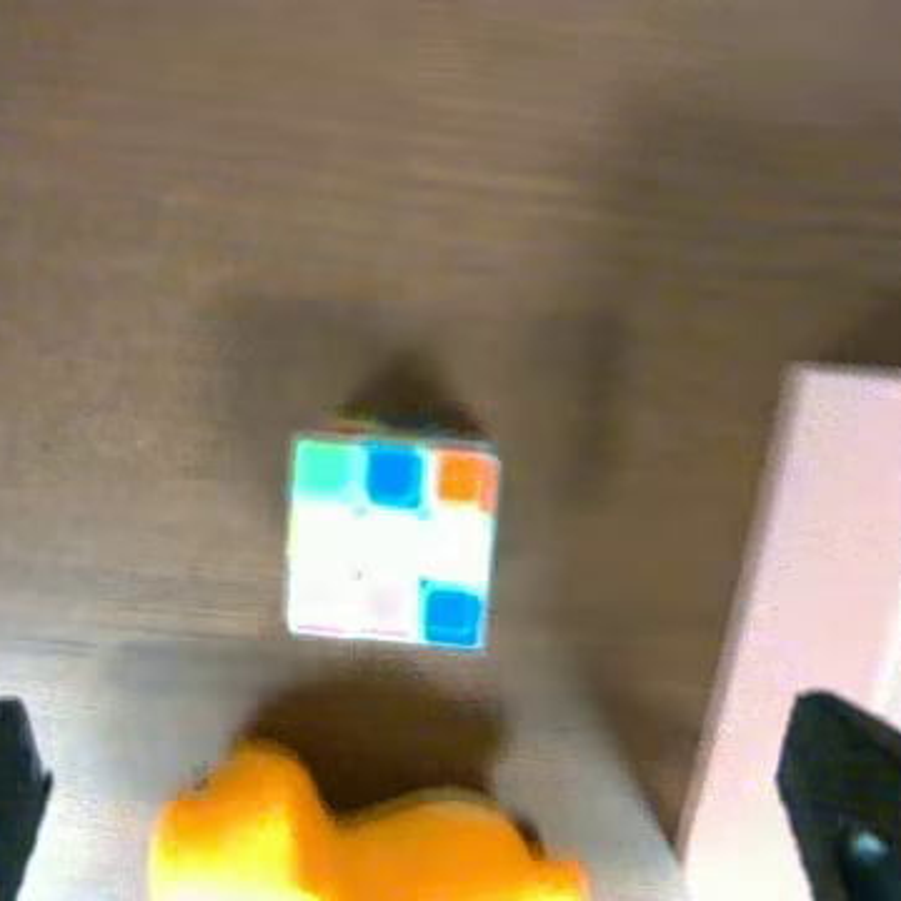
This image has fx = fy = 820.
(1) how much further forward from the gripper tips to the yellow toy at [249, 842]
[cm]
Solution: The remaining forward travel before the fingers are even with the yellow toy at [249, 842] is 9.9 centimetres.
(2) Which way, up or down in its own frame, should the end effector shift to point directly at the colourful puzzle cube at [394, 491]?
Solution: In the gripper frame, the vertical direction toward the colourful puzzle cube at [394, 491] is down.
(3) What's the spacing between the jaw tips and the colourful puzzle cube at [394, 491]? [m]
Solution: The gap between the jaw tips and the colourful puzzle cube at [394, 491] is about 0.131 metres.
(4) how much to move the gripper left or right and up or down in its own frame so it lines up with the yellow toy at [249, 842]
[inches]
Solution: The sideways and vertical offset from the gripper's axis to the yellow toy at [249, 842] is 2.1 inches left and 5.6 inches down.
